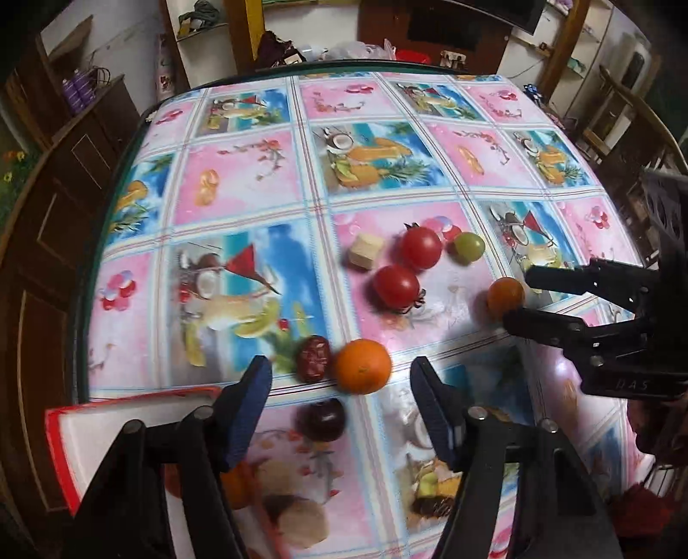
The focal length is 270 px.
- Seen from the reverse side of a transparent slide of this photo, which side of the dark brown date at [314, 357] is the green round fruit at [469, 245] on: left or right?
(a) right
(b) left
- (b)
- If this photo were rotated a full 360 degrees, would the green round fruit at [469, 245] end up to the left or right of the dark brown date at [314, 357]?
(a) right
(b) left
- (a)
